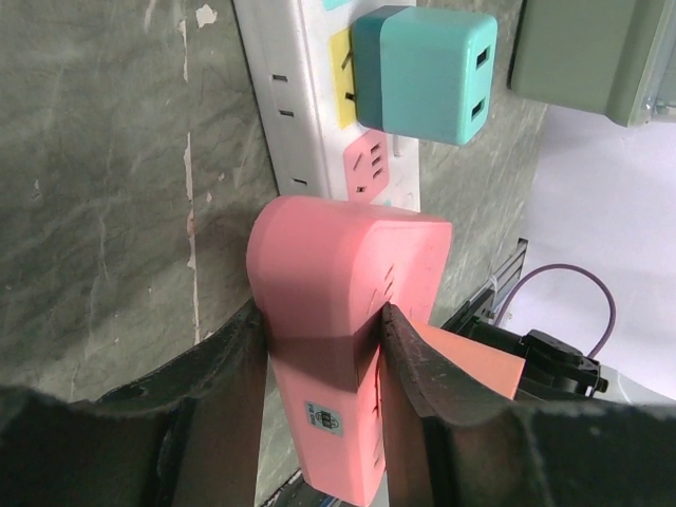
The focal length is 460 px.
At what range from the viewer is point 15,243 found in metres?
0.120

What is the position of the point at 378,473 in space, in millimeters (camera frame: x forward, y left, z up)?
(186, -17, -91)

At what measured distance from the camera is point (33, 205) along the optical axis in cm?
12.1

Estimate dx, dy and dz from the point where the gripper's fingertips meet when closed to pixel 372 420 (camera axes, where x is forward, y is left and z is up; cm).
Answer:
(1.0, -1.5, -4.0)

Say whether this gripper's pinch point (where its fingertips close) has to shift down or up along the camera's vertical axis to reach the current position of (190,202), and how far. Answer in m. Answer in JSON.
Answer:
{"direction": "up", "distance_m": 0.037}

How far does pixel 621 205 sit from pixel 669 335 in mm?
208

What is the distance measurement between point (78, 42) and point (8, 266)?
0.062 m

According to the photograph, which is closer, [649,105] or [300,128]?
[300,128]

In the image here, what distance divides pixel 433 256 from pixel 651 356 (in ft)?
2.231

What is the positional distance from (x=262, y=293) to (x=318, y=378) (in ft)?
0.113

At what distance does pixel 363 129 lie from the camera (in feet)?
0.613

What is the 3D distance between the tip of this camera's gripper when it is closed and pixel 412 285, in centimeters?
3.7

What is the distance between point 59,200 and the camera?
0.415ft

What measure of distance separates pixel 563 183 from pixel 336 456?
2.133ft

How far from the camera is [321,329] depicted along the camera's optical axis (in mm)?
123

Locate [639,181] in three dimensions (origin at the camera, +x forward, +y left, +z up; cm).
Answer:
(62.8, -42.4, 10.2)

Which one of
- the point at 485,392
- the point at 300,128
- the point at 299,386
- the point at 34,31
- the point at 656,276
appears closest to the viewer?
the point at 485,392

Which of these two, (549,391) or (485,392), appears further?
(549,391)

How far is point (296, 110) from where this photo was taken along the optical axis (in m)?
0.166

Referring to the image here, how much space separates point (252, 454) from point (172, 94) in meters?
0.111

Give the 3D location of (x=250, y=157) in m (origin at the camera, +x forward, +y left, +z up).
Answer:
(0.182, 0.035, 0.038)

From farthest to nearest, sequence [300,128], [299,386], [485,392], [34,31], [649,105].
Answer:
1. [649,105]
2. [300,128]
3. [299,386]
4. [34,31]
5. [485,392]

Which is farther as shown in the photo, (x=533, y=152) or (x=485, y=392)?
(x=533, y=152)

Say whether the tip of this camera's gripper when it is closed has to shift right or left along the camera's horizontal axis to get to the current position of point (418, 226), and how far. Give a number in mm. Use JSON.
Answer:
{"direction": "right", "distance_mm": 31}

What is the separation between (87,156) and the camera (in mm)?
129

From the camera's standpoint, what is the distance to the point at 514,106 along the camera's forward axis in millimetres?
467

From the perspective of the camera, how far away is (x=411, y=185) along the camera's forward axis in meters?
0.242
